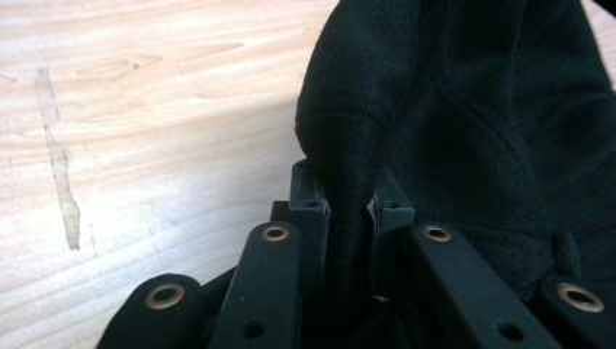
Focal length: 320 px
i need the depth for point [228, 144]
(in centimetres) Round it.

Roughly 23 centimetres from the viewpoint.

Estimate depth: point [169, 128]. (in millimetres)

About 225 millimetres.

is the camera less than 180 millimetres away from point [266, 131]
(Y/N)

N

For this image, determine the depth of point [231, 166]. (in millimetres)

Roughly 220 millimetres.

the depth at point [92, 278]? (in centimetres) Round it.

Roughly 17 centimetres.

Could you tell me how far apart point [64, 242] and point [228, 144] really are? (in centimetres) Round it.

Around 11 centimetres, point to point.

